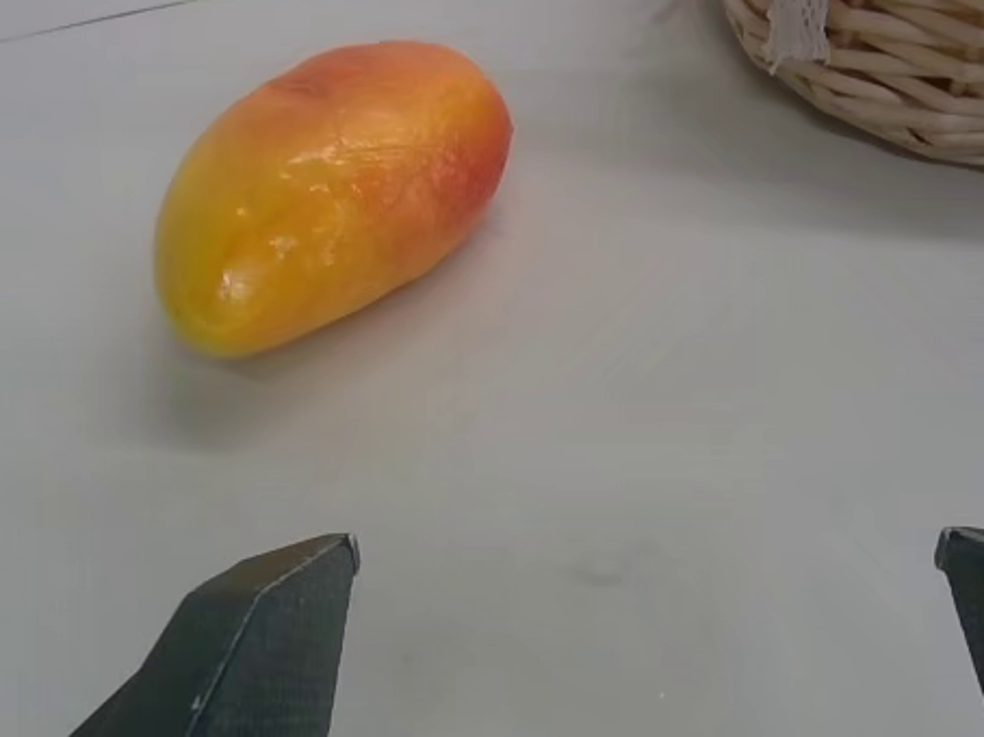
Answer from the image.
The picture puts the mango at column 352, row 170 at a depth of 19.8 centimetres.
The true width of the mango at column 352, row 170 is 6.1 centimetres.
